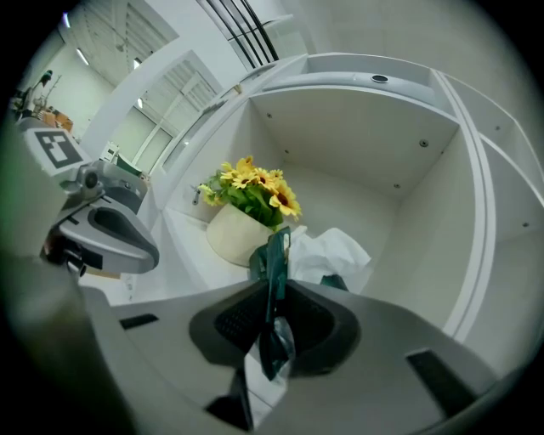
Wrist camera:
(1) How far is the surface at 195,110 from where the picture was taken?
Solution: roughly 196.3 centimetres
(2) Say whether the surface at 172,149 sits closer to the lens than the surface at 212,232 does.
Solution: no
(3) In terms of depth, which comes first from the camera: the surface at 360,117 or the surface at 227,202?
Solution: the surface at 360,117
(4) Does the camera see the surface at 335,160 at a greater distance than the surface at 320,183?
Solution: no
